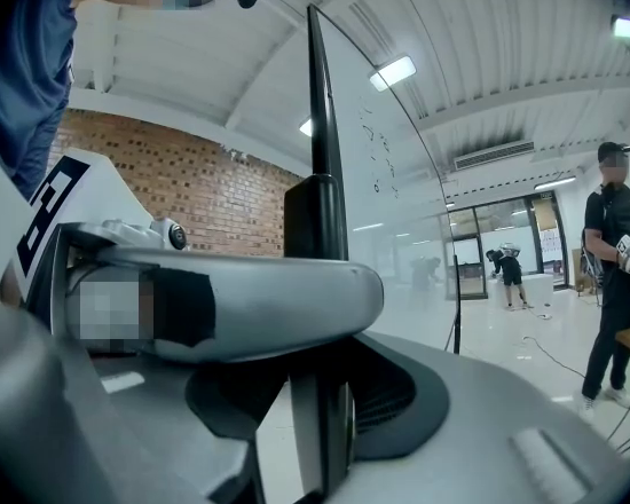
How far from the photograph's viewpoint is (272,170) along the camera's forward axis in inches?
69.35

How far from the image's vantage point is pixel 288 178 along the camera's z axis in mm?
1903

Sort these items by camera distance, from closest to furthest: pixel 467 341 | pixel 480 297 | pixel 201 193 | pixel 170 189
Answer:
pixel 170 189 < pixel 201 193 < pixel 467 341 < pixel 480 297

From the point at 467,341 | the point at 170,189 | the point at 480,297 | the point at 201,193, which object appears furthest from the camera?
the point at 480,297

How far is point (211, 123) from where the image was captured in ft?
4.25

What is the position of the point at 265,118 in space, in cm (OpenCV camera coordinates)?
(-53.1, -137.5, 149.5)

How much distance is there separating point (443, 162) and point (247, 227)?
293.9 cm

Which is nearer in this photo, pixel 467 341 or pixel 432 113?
pixel 432 113

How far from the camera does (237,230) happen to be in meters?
1.45

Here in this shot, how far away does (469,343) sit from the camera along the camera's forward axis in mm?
1529

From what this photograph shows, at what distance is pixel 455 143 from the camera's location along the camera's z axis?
66.40 inches

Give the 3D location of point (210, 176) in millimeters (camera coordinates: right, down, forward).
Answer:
(-902, -636, 1294)

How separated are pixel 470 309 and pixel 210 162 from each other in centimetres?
472.4

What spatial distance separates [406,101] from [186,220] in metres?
2.28

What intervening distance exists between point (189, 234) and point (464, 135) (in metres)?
3.19

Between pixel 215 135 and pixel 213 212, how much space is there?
770 mm

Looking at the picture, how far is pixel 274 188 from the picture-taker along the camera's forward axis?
5.801 ft

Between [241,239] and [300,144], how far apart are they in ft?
4.61

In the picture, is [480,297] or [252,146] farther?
[480,297]

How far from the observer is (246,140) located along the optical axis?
1559mm

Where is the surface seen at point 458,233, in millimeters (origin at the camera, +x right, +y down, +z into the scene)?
(3438, -450, 3368)

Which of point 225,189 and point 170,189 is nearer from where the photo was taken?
point 170,189

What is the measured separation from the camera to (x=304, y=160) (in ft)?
6.94
